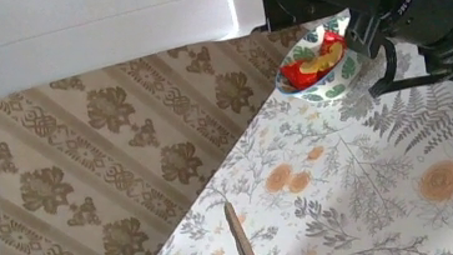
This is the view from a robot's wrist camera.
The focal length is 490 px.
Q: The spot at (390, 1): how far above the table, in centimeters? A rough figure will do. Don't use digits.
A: Eighteen centimetres.
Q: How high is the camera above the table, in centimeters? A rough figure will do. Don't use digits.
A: Thirty-two centimetres.
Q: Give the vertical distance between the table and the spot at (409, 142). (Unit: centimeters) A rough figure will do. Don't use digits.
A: Zero centimetres.
